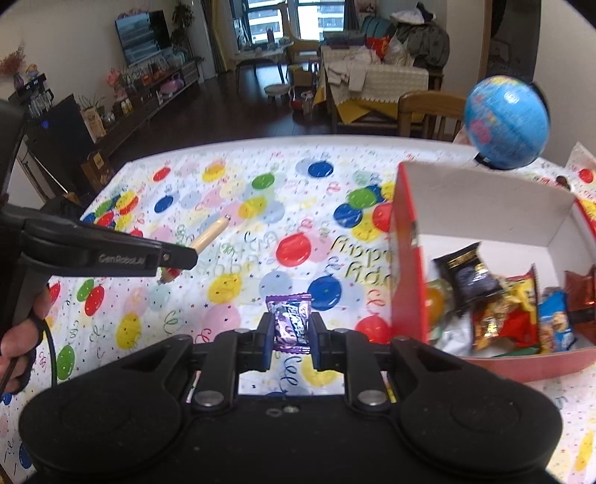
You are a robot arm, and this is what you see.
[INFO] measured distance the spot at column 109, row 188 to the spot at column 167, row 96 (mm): 3253
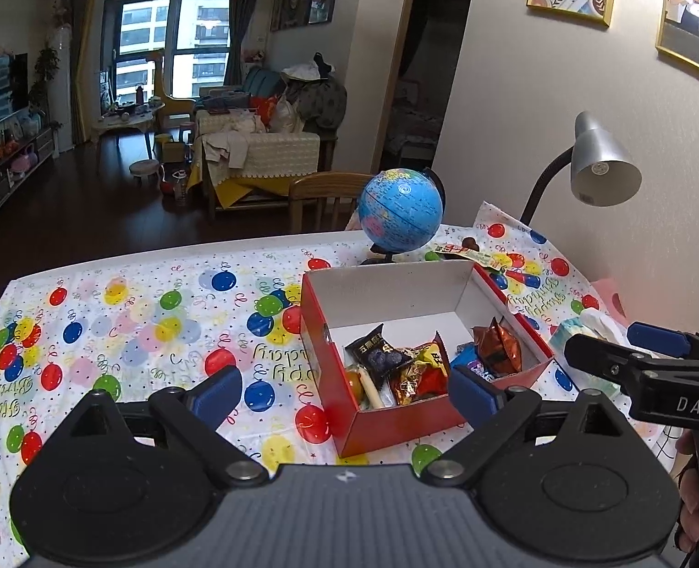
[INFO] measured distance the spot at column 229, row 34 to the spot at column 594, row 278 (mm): 4855
